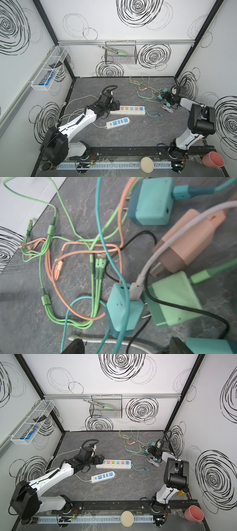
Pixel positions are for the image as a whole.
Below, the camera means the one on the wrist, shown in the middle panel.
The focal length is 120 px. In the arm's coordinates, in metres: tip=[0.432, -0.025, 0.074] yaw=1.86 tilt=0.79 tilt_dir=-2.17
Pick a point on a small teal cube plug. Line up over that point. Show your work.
Small teal cube plug: at (124, 309)
Where the gripper would land: (152, 324)
Offset right in the picture ~ -0.014 m
Offset up in the picture ~ 0.020 m
Picture right, in the arm's axes = (cos(yaw), sin(yaw)) = (cos(1.86), sin(1.86)) = (-0.285, 0.958)
Picture up, in the arm's axes = (-sin(yaw), cos(yaw)) = (-0.958, -0.285)
Move = offset right * picture right + offset up * picture up = -0.014 * (-0.285, 0.958) + 0.020 * (-0.958, -0.285) = (-0.015, -0.019) m
Target = tip + move = (0.432, -0.025) + (-0.015, -0.019) = (0.417, -0.044) m
Distance to move = sqrt((-0.015)**2 + (-0.019)**2) = 0.024 m
Lined up already (within 0.02 m)? 0.024 >= 0.02, so no
